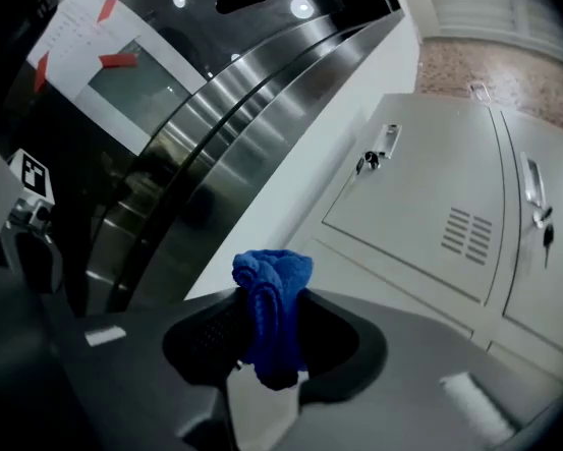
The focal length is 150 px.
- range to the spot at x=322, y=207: 10.9 inches.
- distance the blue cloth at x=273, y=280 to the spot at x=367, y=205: 8.3 inches.
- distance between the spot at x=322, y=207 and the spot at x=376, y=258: 5.1 inches.
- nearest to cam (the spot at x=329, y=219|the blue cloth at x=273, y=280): The blue cloth at x=273, y=280.
